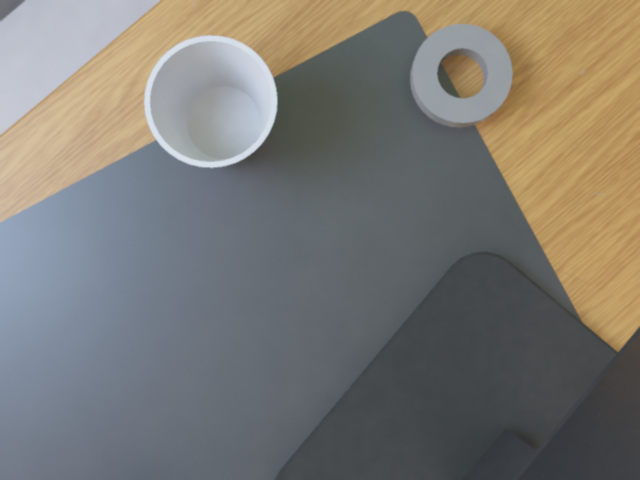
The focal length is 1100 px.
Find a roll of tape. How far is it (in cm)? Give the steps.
Position in the image: (473, 48)
Endpoints: (424, 111), (497, 38)
Size in pixels = sqrt((497 - 424)**2 + (111 - 38)**2) = 103 px
Actual size ~ 6.5 cm
Distance = focal length * actual size / size in pixels = 1100 * 6.5 / 103 = 69.4 cm
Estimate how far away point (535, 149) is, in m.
0.713
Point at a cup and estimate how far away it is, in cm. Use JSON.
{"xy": [210, 101], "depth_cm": 71.0}
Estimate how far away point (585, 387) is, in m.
0.695
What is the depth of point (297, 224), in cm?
71.0
